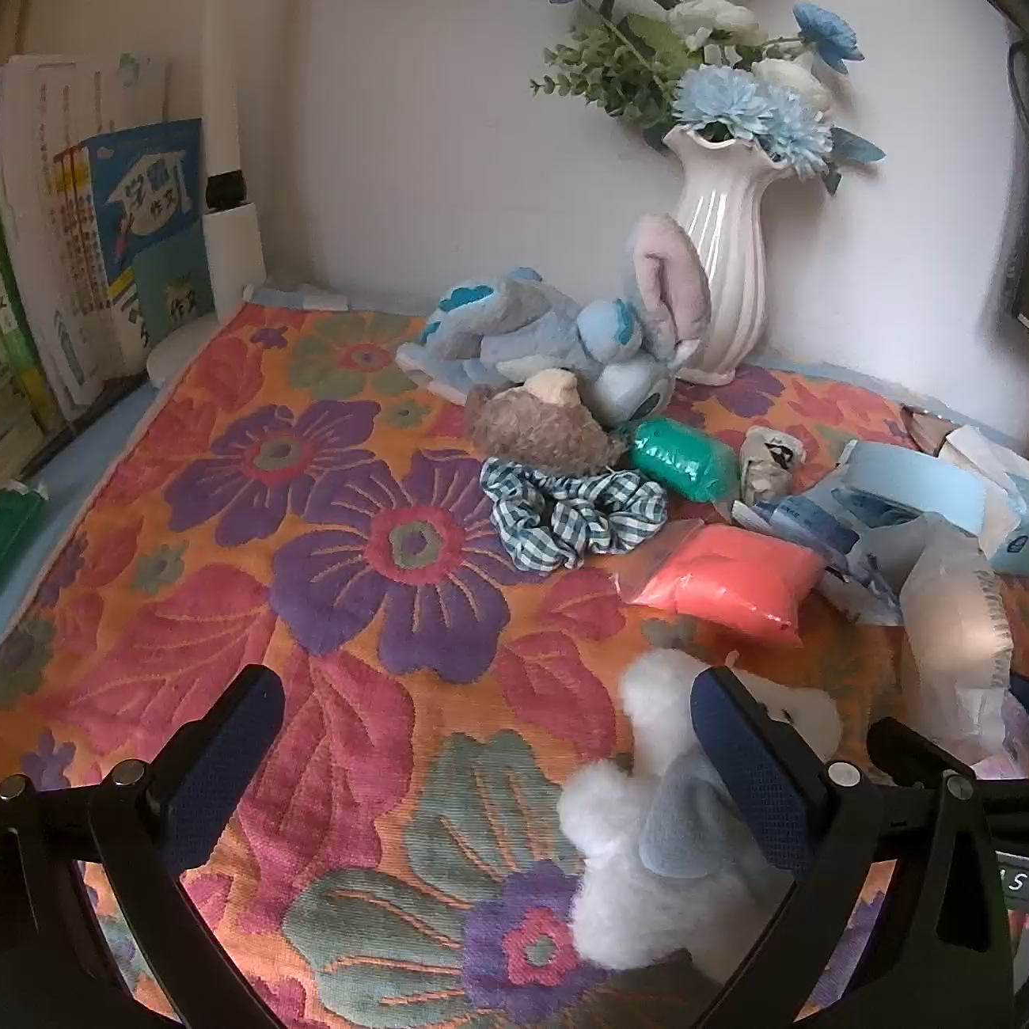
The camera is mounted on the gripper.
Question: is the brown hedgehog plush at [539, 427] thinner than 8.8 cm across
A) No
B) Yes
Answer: B

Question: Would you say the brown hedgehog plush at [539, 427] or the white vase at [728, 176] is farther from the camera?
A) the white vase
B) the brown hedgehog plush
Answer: A

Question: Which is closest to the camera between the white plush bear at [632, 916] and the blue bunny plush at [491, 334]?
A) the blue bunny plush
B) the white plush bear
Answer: B

